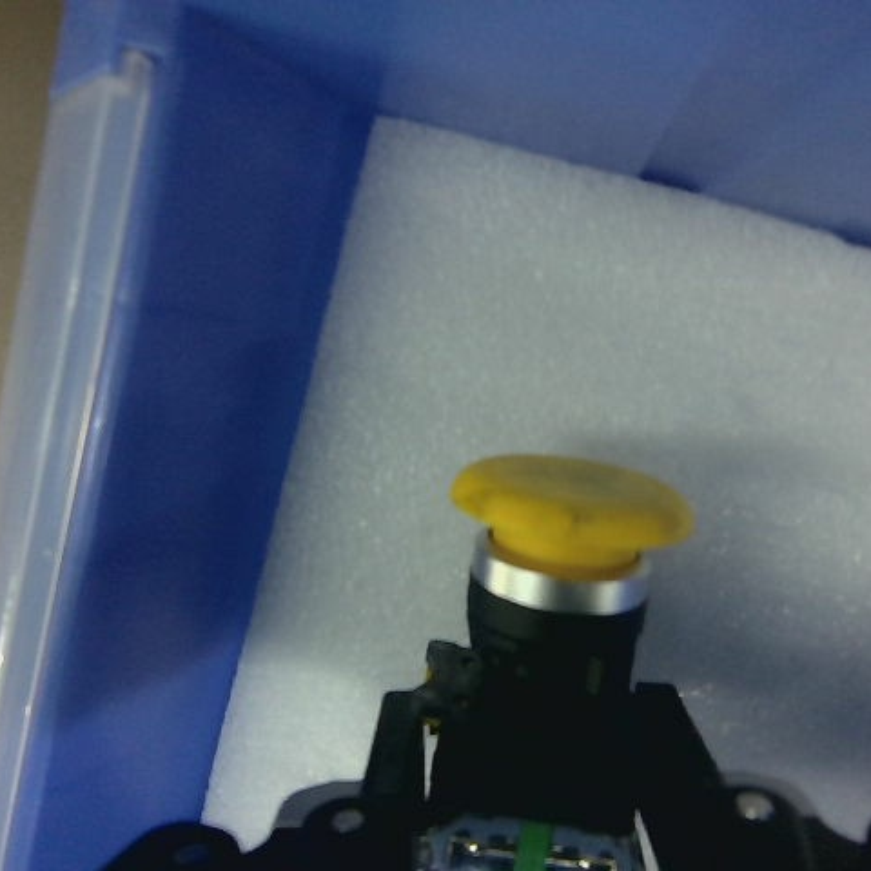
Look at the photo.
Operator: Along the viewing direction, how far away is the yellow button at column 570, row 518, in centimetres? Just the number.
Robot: 12.8
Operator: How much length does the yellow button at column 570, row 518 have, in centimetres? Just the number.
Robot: 3.8
